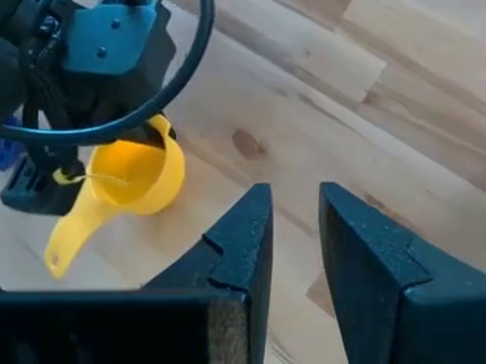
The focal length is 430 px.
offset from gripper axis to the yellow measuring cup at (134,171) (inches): left: 4.2 and down: 3.6
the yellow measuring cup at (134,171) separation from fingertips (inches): 9.6
